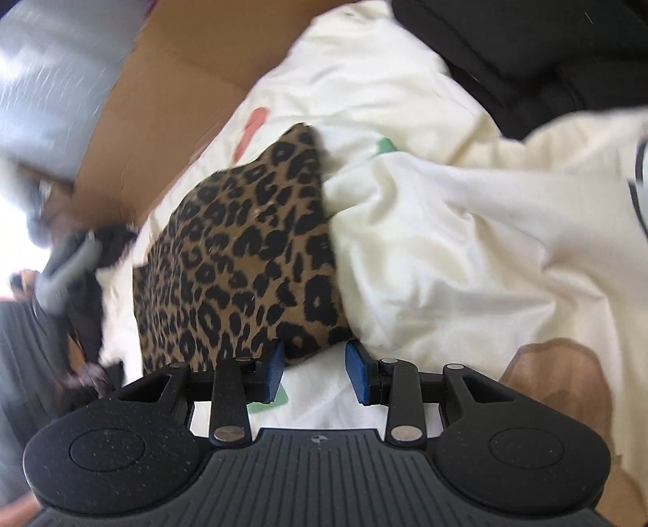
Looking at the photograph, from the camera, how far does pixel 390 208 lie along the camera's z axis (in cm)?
15.9

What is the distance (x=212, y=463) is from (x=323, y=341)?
0.112m

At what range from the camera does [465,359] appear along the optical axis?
0.387ft

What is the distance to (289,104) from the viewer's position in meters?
0.305

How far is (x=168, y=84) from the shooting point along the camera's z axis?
36.8cm

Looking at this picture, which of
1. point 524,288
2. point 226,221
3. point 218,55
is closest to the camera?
point 524,288

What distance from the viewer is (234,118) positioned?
0.409 metres

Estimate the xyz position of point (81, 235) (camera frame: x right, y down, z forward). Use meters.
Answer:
(-0.805, -0.134, 0.752)

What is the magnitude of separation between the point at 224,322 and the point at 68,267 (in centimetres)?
74.7

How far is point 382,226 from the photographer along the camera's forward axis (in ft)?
0.525

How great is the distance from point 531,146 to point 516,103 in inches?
1.14

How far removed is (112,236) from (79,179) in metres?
0.208

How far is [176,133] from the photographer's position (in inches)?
19.12

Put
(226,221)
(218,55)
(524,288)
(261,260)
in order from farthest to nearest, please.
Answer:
(218,55)
(226,221)
(261,260)
(524,288)

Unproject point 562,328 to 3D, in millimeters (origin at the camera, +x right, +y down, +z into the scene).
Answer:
(101, 22, 92)

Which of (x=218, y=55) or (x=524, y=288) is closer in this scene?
(x=524, y=288)

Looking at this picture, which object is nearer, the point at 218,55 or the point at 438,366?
the point at 438,366

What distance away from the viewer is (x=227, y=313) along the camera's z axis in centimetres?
21.5

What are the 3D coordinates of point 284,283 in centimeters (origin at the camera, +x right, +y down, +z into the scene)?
(-2.2, 0.5, 18.3)

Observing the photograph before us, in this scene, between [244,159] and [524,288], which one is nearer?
[524,288]

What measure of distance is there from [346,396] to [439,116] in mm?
177

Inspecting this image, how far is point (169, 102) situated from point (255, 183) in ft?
1.134

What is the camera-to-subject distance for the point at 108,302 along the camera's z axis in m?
0.574
